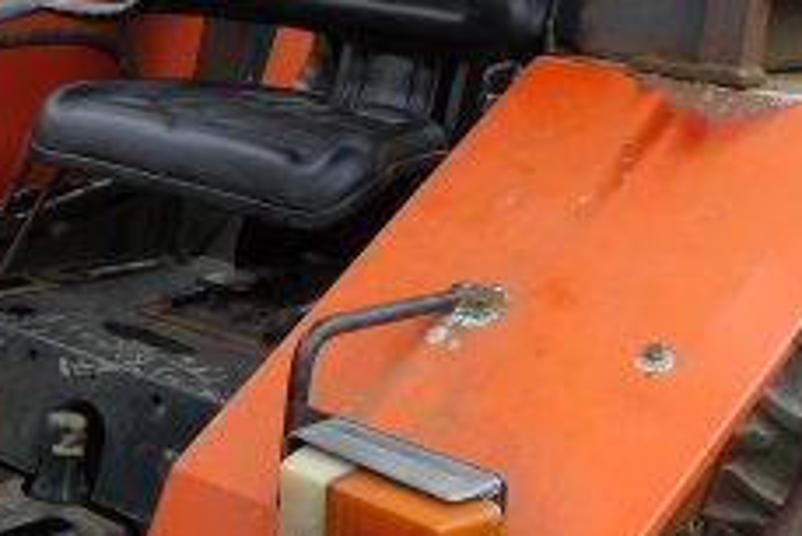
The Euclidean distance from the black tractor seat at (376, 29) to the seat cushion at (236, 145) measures 31 centimetres.
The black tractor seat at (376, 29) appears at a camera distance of 266 centimetres.
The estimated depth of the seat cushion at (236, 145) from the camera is 243 centimetres.
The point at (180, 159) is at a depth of 245 centimetres.
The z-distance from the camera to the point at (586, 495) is 176 centimetres.
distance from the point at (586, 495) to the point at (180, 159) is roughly 79 centimetres
